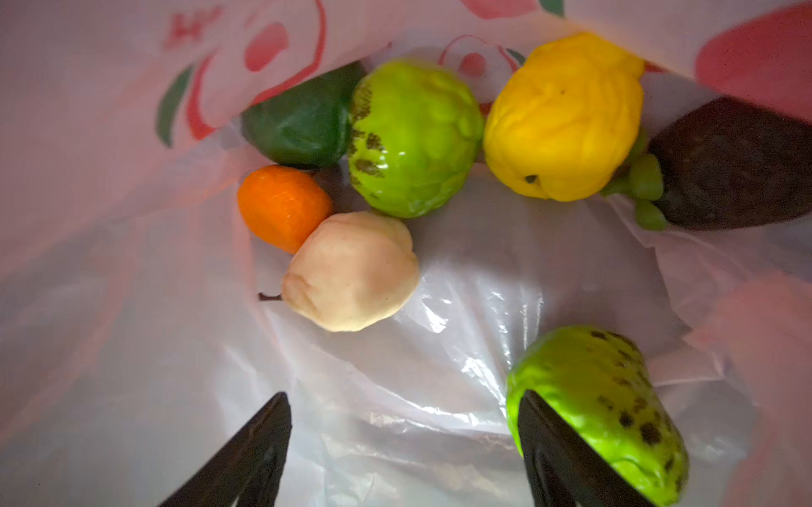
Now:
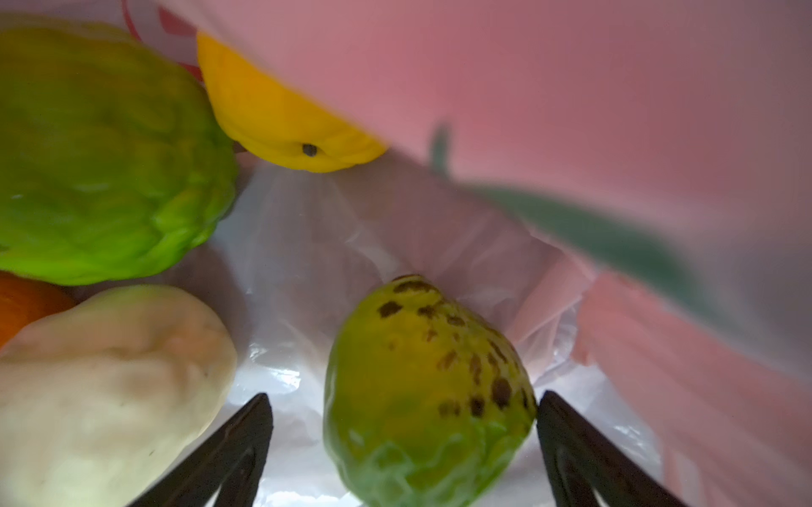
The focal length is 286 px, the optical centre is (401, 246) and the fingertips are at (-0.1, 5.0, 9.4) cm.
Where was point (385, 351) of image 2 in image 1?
[583, 349]
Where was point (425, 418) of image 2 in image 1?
[586, 396]
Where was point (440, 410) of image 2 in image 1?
[599, 398]
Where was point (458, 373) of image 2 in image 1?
[625, 393]
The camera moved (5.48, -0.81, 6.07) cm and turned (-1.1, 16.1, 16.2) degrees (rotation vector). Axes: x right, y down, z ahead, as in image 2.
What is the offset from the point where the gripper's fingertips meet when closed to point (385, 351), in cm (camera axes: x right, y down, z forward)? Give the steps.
In image 1: (583, 349)
Lens distortion: small
Corrected for the turn = (583, 349) rotated by (1.1, -16.1, -16.2) degrees = (502, 293)
Shift in x = 502 - 385 = 117 px
Pixels from centre = 502 - 401 = 101 px
Depth = (focal length * move right - pixels from centre * move ahead) / shift = (286 * 5.48 - 101 * 6.07) / 117 = (1567.28 - 613.07) / 117 = 954.21 / 117 = 8.2 cm
Right of the camera ≈ -0.5 cm
Down from the camera ≈ 2.8 cm
From the fingertips = (right, down, depth) - fingertips = (-0.5, 2.8, 8.2) - (-0.1, 5.0, 9.4) = (-0.4, -2.2, -1.2) cm
Between the fingers? no
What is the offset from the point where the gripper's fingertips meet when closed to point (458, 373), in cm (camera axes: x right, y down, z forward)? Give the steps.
In image 1: (625, 393)
Lens distortion: small
Corrected for the turn = (625, 393) rotated by (1.1, -16.1, -16.2) degrees = (540, 316)
Shift in x = 540 - 458 = 82 px
Pixels from centre = 540 - 401 = 139 px
Depth = (focal length * move right - pixels from centre * move ahead) / shift = (286 * 5.48 - 139 * 6.07) / 82 = (1567.28 - 843.73) / 82 = 723.55 / 82 = 8.8 cm
Right of the camera ≈ 1.8 cm
Down from the camera ≈ 3.7 cm
From the fingertips = (right, down, depth) - fingertips = (1.8, 3.7, 8.8) - (-0.1, 5.0, 9.4) = (1.9, -1.3, -0.6) cm
Between the fingers? maybe
